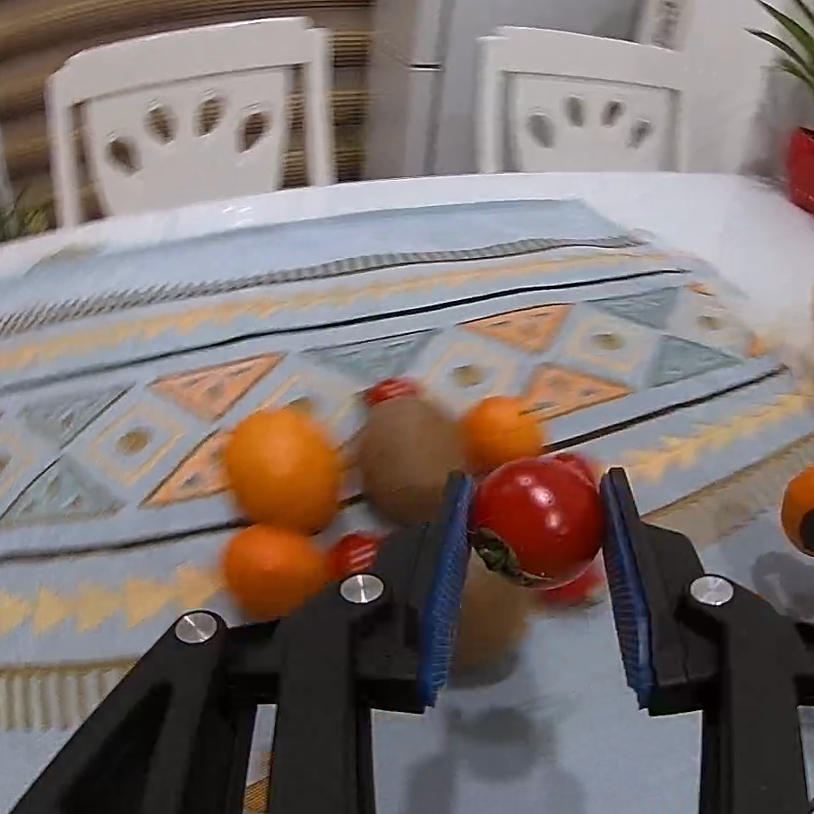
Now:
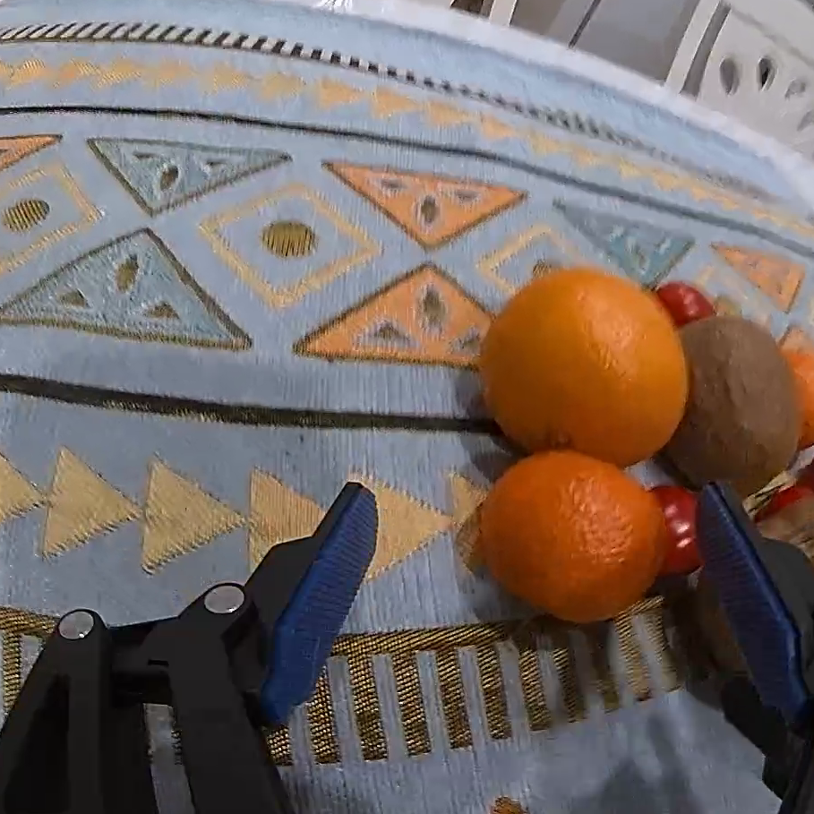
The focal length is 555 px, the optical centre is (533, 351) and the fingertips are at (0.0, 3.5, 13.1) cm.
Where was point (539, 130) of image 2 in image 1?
[306, 291]
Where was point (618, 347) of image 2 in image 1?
[269, 458]
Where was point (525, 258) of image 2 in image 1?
[282, 400]
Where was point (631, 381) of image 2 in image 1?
[283, 476]
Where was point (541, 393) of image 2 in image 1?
[242, 496]
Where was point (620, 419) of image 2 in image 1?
[282, 502]
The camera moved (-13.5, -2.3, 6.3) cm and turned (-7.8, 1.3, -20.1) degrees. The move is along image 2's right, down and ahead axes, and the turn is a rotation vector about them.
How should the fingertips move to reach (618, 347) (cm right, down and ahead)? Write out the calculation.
Match in image 1: (269, 458)
Lens distortion: too large to triangulate
Estimated depth ≈ 13.4 cm
Right of the camera = (x − centre x) × depth ÷ focal length = (618 − 533) × 13.4 ÷ 555 = 2.1 cm
Down from the camera = (y − centre y) × depth ÷ focal length = (347 − 351) × 13.4 ÷ 555 = -0.1 cm
Offset = (right, down, depth) − fingertips = (2.1, -0.1, 13.4) − (0.0, 3.5, 13.1) = (2.1, -3.6, 0.3) cm
Would the fingertips close on that exact spot? no
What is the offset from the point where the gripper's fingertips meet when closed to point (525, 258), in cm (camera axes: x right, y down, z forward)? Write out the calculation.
Match in image 1: (282, 400)
Lens distortion: too large to triangulate
Estimated depth ≈ 21.3 cm
Right of the camera = (x − centre x) × depth ÷ focal length = (525 − 533) × 21.3 ÷ 555 = -0.3 cm
Down from the camera = (y − centre y) × depth ÷ focal length = (258 − 351) × 21.3 ÷ 555 = -3.6 cm
Offset = (right, down, depth) − fingertips = (-0.3, -3.6, 21.3) − (0.0, 3.5, 13.1) = (-0.3, -7.1, 8.2) cm
Would the fingertips close on that exact spot? no
